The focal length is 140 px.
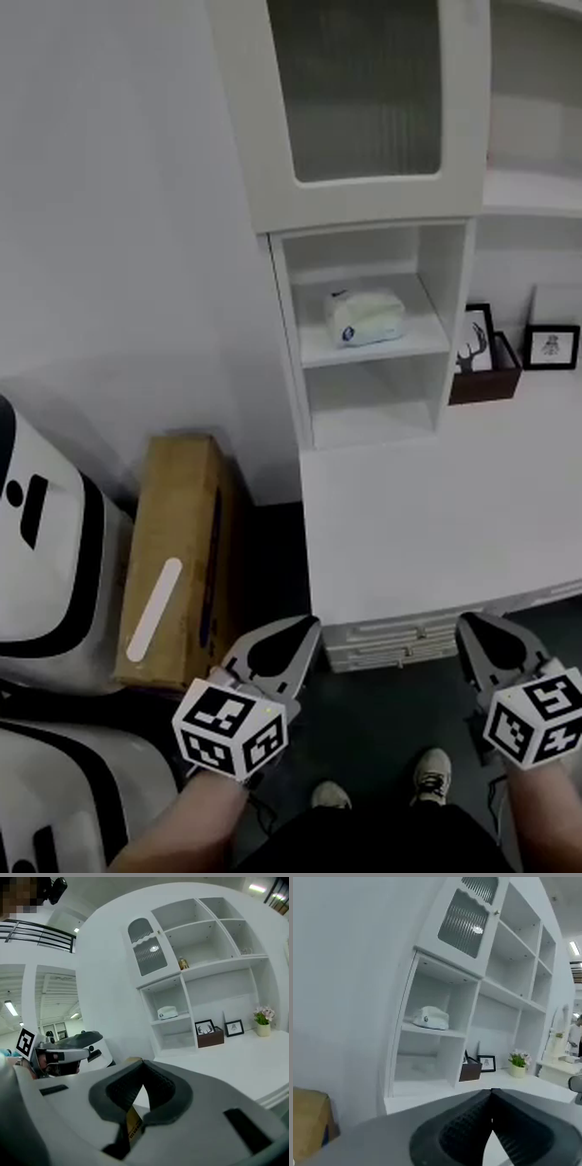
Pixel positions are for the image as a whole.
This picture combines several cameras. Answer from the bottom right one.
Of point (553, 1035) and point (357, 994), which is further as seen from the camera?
point (553, 1035)

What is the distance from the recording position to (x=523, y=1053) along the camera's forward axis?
84.5 centimetres

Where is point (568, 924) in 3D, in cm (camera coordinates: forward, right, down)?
(289.8, 419.0, -344.7)

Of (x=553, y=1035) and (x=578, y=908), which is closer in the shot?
(x=553, y=1035)

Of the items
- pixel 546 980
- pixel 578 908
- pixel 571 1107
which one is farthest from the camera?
pixel 578 908

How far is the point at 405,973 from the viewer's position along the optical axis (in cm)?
45.9

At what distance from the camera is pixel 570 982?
4.984ft

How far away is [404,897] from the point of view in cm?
60.5

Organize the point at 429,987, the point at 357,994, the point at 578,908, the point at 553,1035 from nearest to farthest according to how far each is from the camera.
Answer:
1. the point at 357,994
2. the point at 429,987
3. the point at 553,1035
4. the point at 578,908

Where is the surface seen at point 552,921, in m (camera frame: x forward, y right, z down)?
(1.133, 1.306, -1.278)

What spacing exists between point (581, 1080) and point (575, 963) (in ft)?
19.192

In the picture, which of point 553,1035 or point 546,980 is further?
point 553,1035

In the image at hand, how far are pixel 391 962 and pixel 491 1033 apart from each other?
0.754 metres

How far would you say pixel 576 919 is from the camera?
2.529 metres

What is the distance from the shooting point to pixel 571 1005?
5.395ft

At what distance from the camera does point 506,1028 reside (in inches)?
39.98

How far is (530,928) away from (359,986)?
1.105 m

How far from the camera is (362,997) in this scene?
2.084 feet

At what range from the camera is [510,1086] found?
2.323 feet

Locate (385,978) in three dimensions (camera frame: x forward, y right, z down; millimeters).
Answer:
(657, -242, -188)

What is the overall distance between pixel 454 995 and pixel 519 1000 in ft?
1.293

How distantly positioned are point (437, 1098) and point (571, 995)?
8.227 feet

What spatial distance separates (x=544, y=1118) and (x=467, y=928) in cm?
60.6
